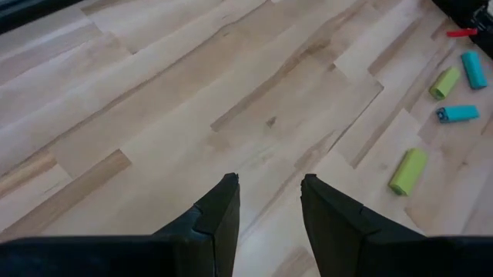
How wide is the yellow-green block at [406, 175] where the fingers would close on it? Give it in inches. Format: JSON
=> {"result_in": 1.2}
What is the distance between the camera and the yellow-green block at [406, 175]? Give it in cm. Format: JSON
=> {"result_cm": 35.0}
